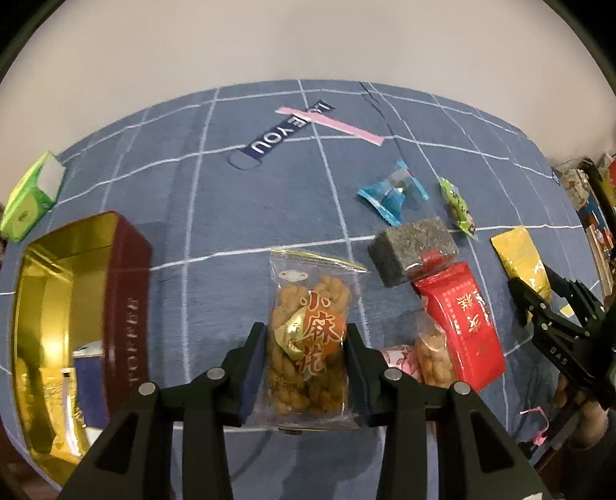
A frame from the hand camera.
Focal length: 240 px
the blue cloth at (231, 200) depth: 19 cm
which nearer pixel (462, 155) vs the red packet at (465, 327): the red packet at (465, 327)
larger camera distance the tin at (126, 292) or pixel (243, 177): pixel (243, 177)
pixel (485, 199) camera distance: 21 cm
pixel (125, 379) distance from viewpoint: 10 cm
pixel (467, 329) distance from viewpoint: 14 cm
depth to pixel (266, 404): 11 cm
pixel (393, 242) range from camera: 15 cm
